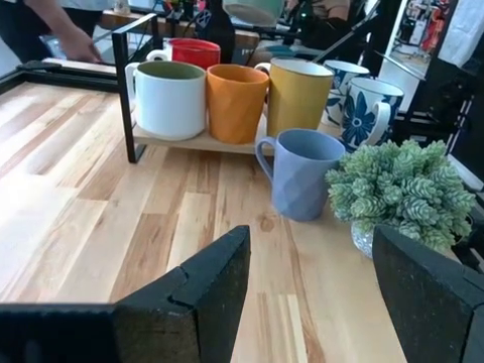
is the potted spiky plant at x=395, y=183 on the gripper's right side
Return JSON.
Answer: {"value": true}
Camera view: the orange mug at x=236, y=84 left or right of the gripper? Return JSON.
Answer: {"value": "left"}
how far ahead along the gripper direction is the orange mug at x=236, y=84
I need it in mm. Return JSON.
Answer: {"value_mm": 360}
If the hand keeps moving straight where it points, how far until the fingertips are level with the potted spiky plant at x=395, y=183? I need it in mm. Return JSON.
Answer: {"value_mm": 223}
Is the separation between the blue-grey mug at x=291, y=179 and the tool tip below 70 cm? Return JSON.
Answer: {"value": true}
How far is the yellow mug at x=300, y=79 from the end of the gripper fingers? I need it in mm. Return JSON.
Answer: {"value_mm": 370}
